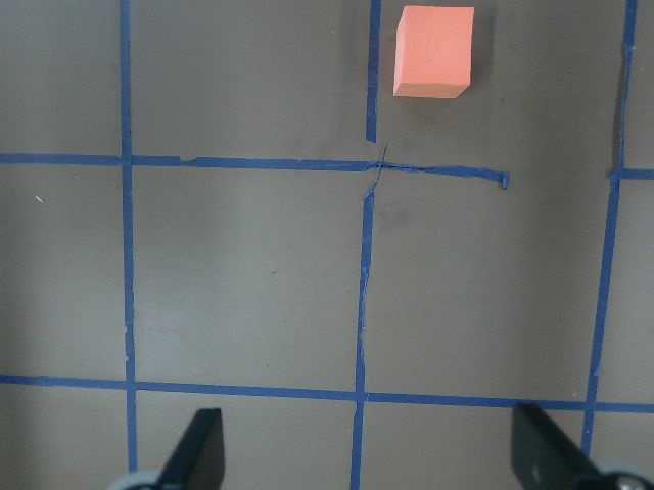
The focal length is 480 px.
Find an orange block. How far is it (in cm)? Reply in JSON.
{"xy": [435, 50], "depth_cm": 39.5}
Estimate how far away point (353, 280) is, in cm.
48.5
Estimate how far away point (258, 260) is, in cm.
48.8
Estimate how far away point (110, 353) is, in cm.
51.0
